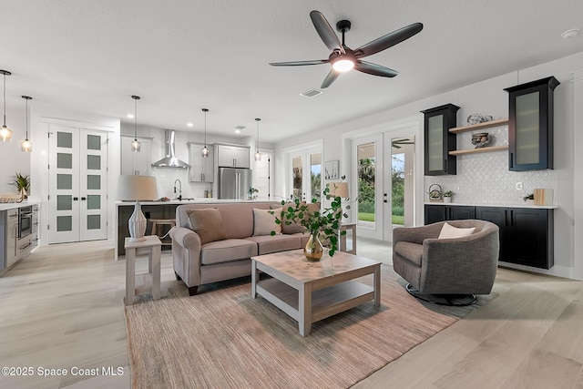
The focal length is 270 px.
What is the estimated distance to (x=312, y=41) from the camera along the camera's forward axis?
9.68 ft

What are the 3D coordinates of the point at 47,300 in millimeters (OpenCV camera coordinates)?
(-2391, 1037, 2613)

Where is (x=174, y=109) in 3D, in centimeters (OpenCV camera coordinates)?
(-239, -173, 544)

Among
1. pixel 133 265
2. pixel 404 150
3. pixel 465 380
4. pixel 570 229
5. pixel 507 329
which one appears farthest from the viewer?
pixel 404 150

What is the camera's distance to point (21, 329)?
2.06m

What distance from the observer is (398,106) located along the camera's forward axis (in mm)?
5219

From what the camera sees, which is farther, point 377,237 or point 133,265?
point 377,237

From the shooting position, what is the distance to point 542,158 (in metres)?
3.32

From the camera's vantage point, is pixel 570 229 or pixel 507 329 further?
pixel 570 229

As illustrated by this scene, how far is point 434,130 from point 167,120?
223 inches

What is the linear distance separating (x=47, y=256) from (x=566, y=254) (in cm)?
752

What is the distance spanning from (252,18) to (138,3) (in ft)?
3.32

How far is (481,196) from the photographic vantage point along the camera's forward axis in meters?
4.11

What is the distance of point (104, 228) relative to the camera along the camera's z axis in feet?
19.5

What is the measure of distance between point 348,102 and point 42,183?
20.6ft

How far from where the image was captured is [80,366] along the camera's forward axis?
5.37 feet

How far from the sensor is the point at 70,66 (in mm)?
3572

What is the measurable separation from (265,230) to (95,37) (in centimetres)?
291

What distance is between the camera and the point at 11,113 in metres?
5.34

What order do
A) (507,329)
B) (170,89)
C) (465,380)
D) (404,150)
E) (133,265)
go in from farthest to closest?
(404,150) > (170,89) > (133,265) > (507,329) > (465,380)

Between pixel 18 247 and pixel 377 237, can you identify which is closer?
pixel 18 247

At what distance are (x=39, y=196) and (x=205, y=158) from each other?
3.55m

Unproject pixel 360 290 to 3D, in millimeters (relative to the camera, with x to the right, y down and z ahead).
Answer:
(640, 890, 2479)
